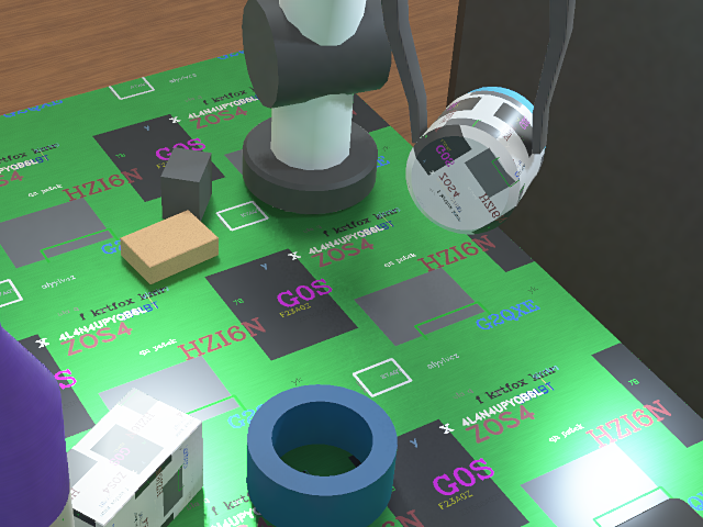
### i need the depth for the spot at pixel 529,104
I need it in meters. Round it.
Looks like 1.0 meters.

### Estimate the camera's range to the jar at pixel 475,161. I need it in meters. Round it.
Close to 1.0 meters.

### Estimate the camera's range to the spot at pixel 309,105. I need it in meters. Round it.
The camera is 1.3 meters from the spot at pixel 309,105.

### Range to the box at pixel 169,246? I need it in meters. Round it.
Depth: 1.3 meters.

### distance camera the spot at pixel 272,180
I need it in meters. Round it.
1.3 meters.

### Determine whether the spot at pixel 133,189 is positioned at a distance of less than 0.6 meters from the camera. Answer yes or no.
No

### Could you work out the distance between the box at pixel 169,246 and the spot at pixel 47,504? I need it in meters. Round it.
They're about 0.5 meters apart.

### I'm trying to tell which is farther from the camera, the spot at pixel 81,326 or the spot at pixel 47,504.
Farther: the spot at pixel 81,326

